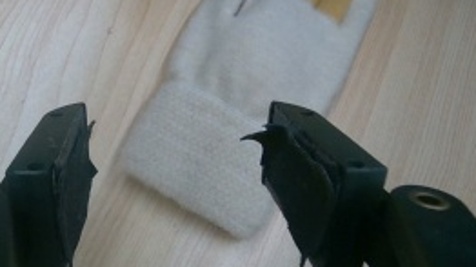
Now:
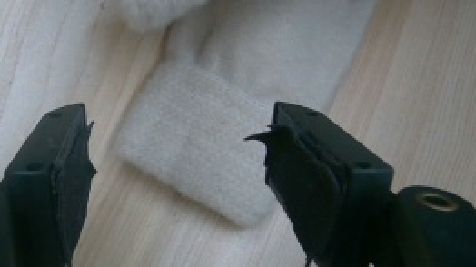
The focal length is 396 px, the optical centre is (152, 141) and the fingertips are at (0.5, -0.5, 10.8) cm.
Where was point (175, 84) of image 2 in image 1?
[175, 104]
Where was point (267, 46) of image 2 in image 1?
[262, 69]
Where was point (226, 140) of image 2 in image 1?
[222, 157]
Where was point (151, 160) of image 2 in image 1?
[153, 174]
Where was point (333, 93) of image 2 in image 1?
[324, 113]
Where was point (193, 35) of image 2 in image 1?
[192, 59]
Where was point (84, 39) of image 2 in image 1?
[92, 61]
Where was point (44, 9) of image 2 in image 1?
[55, 34]
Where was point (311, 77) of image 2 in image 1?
[303, 97]
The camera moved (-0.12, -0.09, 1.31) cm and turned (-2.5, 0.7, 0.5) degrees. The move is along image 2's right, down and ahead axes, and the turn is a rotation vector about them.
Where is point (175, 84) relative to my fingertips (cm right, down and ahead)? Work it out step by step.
In image 1: (175, 104)
Lens distortion: small
Corrected for the turn = (175, 104) rotated by (2.5, -0.7, -0.5) degrees = (170, 86)
Parallax in x = 170 - 175 = -5 px, too small to triangulate
Depth by eye ≈ 17.8 cm
Right of the camera = (x - centre x) * depth / focal length = (175 - 152) * 17.8 / 396 = 1.0 cm
Down from the camera = (y - centre y) * depth / focal length = (84 - 141) * 17.8 / 396 = -2.6 cm
From the fingertips = (right, down, depth) - fingertips = (1.0, -2.6, 17.8) - (0.5, -0.5, 10.8) = (0.5, -2.1, 7.0) cm
Between the fingers? no
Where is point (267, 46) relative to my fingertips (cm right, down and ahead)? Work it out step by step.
In image 1: (262, 69)
Lens distortion: small
Corrected for the turn = (262, 69) rotated by (2.5, -0.7, -0.5) degrees = (257, 50)
Parallax in x = 257 - 267 = -10 px
Pixels from centre = 257 - 152 = 105 px
Depth = (focal length * move right - pixels from centre * move ahead) / parallax = (396 * (-0.12) - 105 * 1.31) / (-10) = (-47.52 - 137.55) / (-10) = -185.07 / (-10) = 18.5 cm
Right of the camera = (x - centre x) * depth / focal length = (267 - 152) * 18.5 / 396 = 5.4 cm
Down from the camera = (y - centre y) * depth / focal length = (46 - 141) * 18.5 / 396 = -4.4 cm
From the fingertips = (right, down, depth) - fingertips = (5.4, -4.4, 18.5) - (0.5, -0.5, 10.8) = (4.9, -3.9, 7.7) cm
Between the fingers? no
